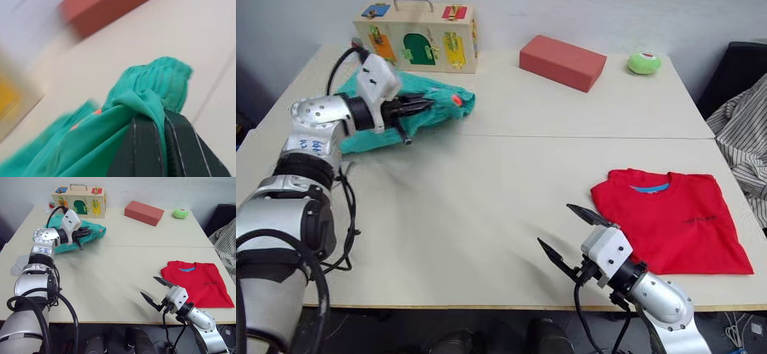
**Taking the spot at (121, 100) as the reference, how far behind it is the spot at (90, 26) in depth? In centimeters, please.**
around 40.2 centimetres

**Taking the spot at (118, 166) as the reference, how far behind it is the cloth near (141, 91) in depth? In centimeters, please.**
around 3.3 centimetres

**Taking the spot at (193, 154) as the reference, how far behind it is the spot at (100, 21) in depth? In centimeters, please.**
around 42.4 centimetres

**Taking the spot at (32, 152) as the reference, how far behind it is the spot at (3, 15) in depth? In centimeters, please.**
around 17.2 centimetres

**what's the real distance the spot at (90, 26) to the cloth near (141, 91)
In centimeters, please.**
around 41.9 centimetres

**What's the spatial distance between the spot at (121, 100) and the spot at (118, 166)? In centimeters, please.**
around 3.1 centimetres

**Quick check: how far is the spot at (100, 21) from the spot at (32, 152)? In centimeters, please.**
around 28.7 centimetres

